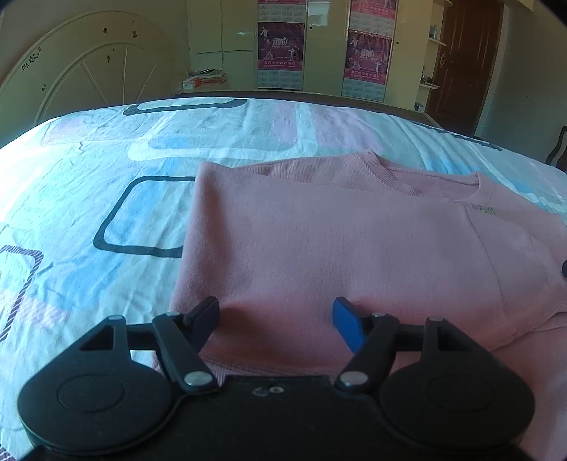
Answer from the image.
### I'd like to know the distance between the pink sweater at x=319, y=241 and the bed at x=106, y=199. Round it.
Roughly 22 cm.

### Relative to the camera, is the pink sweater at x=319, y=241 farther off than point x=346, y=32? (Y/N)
N.

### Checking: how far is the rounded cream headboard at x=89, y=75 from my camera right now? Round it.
Depth: 77 cm.

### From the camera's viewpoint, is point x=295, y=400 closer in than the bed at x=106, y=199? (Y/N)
Y.

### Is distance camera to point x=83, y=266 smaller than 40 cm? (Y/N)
Y.

